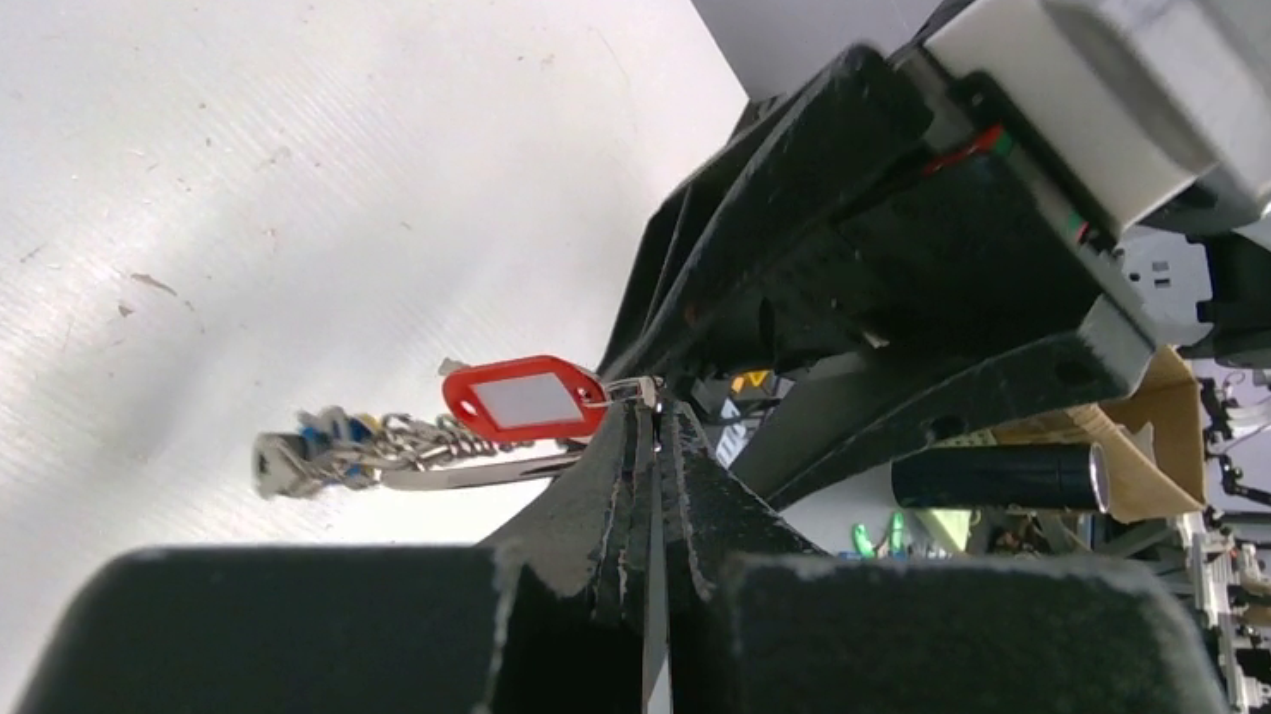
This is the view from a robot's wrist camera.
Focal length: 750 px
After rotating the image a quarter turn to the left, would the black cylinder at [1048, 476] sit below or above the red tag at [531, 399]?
above
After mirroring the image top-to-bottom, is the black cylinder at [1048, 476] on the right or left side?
right
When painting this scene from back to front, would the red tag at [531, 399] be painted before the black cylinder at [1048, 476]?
no
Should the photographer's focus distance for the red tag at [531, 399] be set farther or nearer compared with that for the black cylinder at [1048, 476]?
nearer
